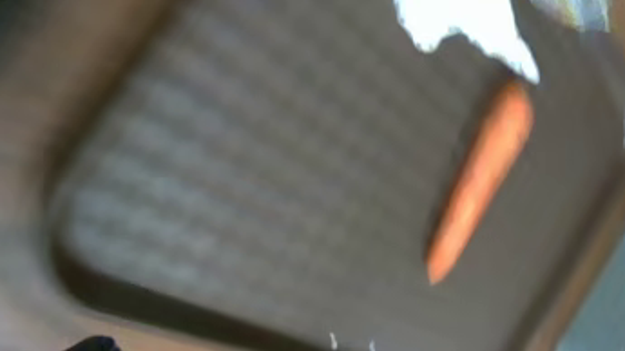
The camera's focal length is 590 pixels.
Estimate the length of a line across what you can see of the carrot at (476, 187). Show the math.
True size ≈ 14.7 cm
Endpoints: (430, 281), (525, 91)
Size in pixels = √((525 - 430)² + (281 - 91)²) = 212 px
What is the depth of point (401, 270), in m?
0.391
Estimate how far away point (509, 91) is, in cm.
37.1
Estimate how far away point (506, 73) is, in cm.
39.3
